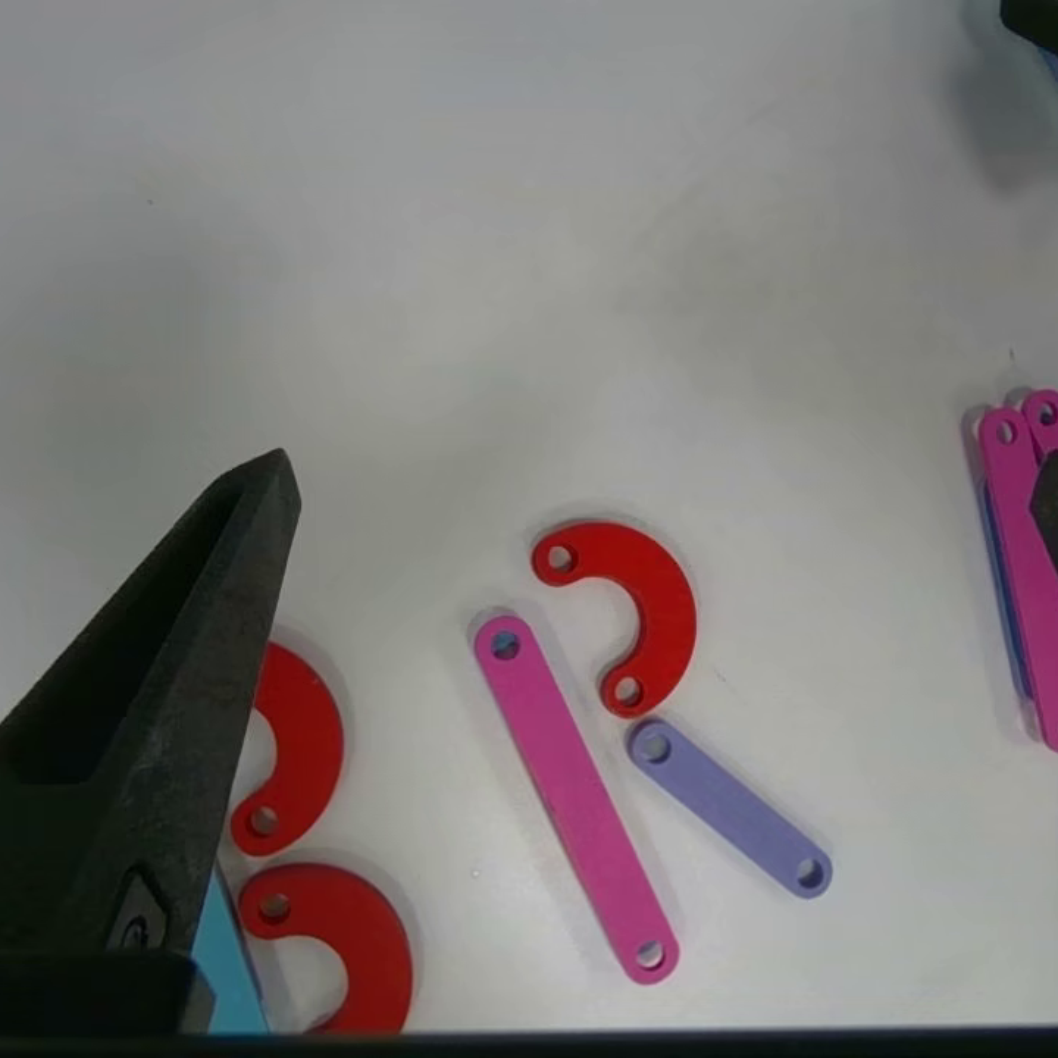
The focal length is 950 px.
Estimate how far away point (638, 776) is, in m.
0.326
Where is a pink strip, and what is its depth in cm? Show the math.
Location: (532, 707)
Edges: (493, 619), (659, 980)
Apparent span = sqrt((659 - 493)^2 + (980 - 619)^2) = 397 px
Physical span: about 13.2 cm
Distance from the camera = focal length * physical span / apparent span = 950 * 13.2 / 397 = 31.6 cm
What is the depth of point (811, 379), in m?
0.351
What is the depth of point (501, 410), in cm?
32.7
